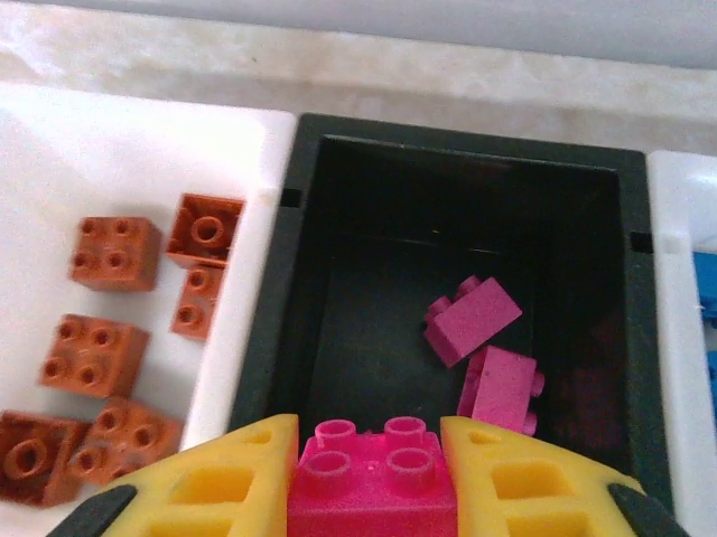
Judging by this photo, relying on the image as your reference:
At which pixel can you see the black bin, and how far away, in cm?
[280, 326], 13.1 cm

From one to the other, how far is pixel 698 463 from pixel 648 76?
0.23 m

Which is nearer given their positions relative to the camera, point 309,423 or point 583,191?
point 583,191

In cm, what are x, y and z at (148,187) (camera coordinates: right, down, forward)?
(-9.7, -4.0, 20.2)

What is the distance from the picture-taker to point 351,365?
19.9cm

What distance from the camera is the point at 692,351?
126 millimetres

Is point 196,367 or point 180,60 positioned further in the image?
point 180,60

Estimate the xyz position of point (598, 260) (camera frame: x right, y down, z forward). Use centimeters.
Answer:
(8.2, -0.4, 15.0)

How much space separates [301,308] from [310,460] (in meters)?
0.08

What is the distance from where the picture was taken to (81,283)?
0.668ft

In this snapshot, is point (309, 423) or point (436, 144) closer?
point (436, 144)

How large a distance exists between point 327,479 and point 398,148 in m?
0.11

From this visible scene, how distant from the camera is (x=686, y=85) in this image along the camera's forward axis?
253mm

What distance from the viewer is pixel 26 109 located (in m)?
0.16

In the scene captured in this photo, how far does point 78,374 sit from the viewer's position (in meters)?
0.18

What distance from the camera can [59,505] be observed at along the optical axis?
0.17 meters

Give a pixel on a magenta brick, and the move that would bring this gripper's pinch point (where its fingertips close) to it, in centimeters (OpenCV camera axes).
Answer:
(374, 482), offset (0.2, 0.2, -1.5)

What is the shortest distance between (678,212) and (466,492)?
0.13 m

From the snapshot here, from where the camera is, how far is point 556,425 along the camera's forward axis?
0.536 feet
